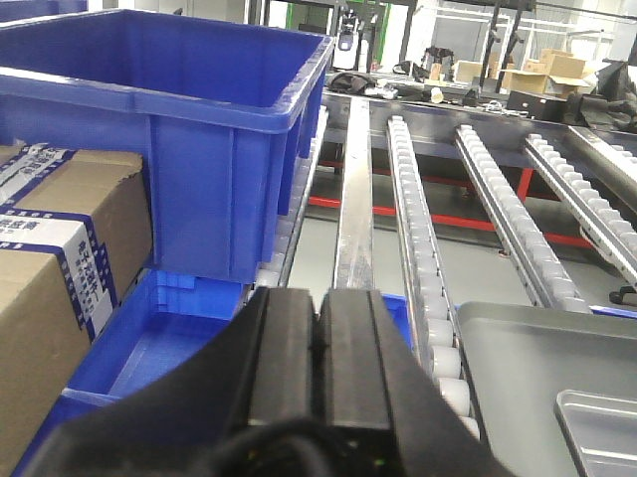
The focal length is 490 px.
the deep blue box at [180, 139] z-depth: 38.2 cm
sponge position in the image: not in this picture
